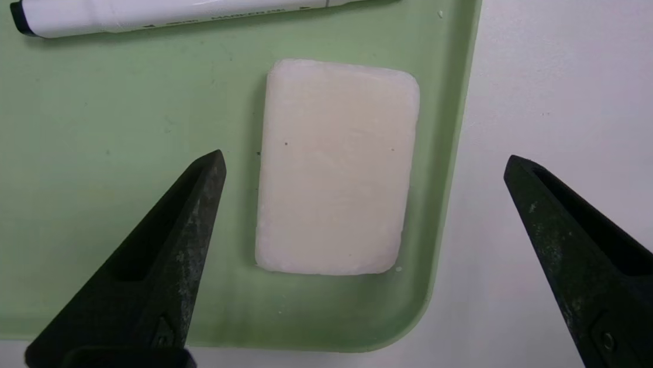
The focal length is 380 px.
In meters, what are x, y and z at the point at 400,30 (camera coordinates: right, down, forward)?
(0.033, -0.068, 0.165)

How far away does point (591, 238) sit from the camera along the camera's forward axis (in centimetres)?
8.6

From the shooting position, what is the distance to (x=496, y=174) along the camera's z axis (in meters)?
0.183

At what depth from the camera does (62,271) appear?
0.174m

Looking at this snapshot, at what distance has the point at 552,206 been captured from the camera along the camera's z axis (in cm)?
9.4

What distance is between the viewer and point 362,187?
149 millimetres

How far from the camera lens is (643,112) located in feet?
0.599

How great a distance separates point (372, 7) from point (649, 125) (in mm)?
154

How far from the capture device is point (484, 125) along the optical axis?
178 mm

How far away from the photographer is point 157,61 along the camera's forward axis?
16.0cm

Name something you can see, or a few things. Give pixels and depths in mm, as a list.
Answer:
- soap bar (336, 167): 147 mm

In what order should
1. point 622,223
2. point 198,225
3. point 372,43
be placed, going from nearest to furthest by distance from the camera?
1. point 198,225
2. point 372,43
3. point 622,223

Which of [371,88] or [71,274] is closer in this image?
[371,88]

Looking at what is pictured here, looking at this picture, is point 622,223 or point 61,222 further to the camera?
point 622,223

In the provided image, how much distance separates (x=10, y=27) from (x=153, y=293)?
0.494 feet

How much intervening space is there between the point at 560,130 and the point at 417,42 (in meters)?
0.085

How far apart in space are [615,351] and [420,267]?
11.3 centimetres

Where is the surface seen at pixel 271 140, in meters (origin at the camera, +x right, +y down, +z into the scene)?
(-0.021, -0.016, 0.144)
